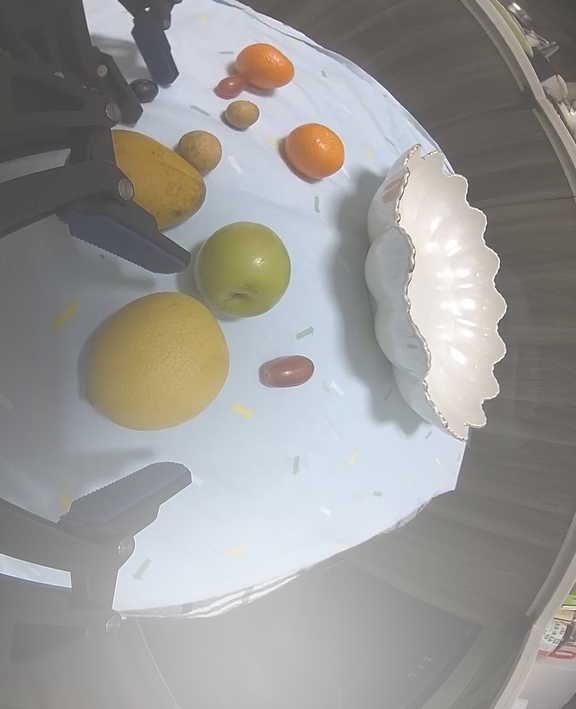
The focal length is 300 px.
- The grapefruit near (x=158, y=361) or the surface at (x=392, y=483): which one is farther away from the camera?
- The surface at (x=392, y=483).
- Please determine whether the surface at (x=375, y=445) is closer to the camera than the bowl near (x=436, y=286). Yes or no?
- Yes.
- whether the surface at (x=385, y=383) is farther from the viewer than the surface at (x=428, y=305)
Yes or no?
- No.
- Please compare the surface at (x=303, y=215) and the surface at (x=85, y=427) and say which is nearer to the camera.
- The surface at (x=85, y=427).
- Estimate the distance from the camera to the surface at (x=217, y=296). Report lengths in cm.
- 13.2 cm.
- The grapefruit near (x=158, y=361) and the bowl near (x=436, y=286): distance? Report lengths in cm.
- 32.1 cm.
